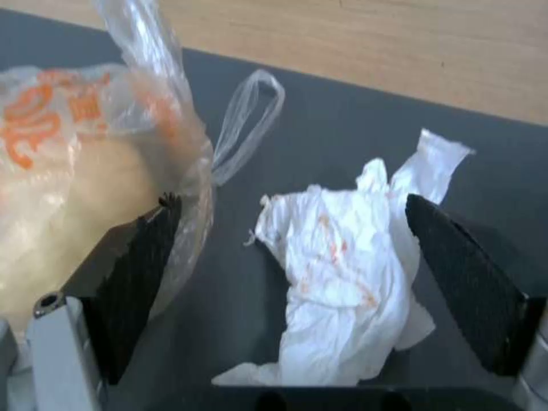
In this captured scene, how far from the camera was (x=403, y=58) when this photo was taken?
0.696 ft

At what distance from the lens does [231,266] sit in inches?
4.48

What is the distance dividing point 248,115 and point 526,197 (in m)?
0.16

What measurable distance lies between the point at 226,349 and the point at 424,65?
20.8 cm

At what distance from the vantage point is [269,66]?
0.18m

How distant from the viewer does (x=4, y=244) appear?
8.0 centimetres

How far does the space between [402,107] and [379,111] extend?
0.059ft

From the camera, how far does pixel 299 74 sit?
18.2cm

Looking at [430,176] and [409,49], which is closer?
[430,176]

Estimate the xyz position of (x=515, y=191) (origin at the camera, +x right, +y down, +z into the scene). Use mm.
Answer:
(132, -6, 152)

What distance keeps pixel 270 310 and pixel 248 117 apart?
0.09 metres

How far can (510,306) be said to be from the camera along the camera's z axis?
72 mm

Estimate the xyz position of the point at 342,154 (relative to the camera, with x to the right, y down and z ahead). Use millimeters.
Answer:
(37, -21, 151)

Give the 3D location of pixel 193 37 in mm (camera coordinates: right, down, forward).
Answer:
(-63, -97, 211)

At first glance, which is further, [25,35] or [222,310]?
[25,35]

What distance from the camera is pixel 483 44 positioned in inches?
9.10

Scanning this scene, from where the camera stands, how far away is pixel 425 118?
176 millimetres

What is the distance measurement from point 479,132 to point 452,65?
2.43 inches

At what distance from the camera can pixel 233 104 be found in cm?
16.5

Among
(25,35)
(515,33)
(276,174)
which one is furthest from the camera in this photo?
(515,33)

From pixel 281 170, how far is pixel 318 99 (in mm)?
53

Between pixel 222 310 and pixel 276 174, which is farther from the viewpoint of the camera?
pixel 276 174

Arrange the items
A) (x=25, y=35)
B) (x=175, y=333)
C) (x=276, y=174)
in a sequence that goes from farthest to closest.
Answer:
(x=25, y=35), (x=276, y=174), (x=175, y=333)
